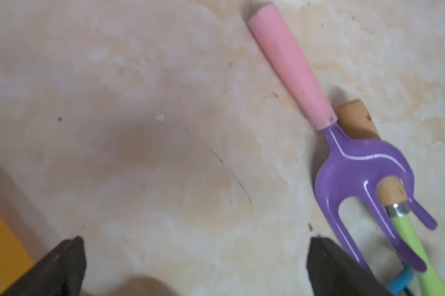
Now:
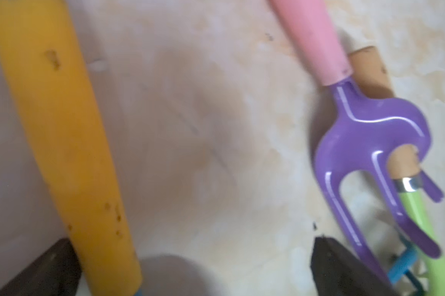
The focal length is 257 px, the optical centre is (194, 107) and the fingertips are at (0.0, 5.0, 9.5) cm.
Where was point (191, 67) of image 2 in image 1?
[218, 117]
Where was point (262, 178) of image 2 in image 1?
[272, 198]
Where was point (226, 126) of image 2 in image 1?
[243, 158]
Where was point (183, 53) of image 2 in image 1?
[213, 108]
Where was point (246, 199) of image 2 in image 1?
[259, 213]
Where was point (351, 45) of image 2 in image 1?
[344, 98]
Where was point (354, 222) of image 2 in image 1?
[353, 241]
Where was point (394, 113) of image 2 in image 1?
[378, 151]
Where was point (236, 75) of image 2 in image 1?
[250, 122]
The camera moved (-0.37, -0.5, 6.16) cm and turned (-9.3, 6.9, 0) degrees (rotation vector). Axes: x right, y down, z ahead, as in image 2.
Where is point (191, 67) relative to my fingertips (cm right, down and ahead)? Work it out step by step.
In image 1: (218, 117)
Lens distortion: small
Corrected for the turn = (218, 117) rotated by (9.3, -6.9, 0) degrees = (187, 75)
Shift in y = 75 - 67 = 8 px, too small to triangulate
Depth ≈ 12.8 cm
Right of the camera ≈ -0.1 cm
Down from the camera ≈ -1.8 cm
From the fingertips = (right, down, depth) - fingertips = (-0.1, -1.8, 12.8) - (0.0, 5.0, 9.5) = (-0.1, -6.8, 3.3) cm
Between the fingers? no
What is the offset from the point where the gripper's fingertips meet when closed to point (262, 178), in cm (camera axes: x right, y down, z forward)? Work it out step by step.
In image 1: (272, 198)
Lens distortion: small, but non-square pixels can throw off triangulation
Depth ≈ 14.2 cm
Right of the camera ≈ 3.7 cm
Down from the camera ≈ 3.7 cm
From the fingertips = (right, down, depth) - fingertips = (3.7, 3.7, 14.2) - (0.0, 5.0, 9.5) = (3.7, -1.3, 4.7) cm
Between the fingers? no
